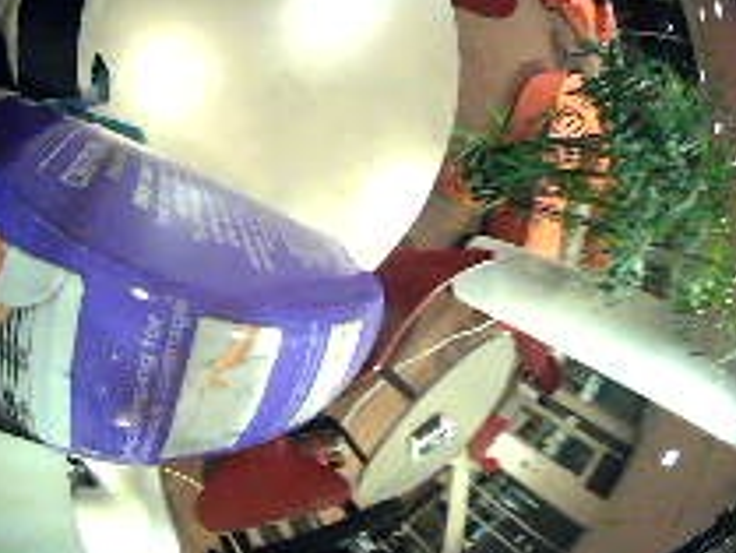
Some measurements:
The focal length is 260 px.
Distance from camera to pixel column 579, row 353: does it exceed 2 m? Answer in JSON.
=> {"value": false}
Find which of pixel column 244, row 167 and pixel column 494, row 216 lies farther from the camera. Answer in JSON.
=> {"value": "pixel column 494, row 216"}
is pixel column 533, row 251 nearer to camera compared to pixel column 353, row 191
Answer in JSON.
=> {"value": false}
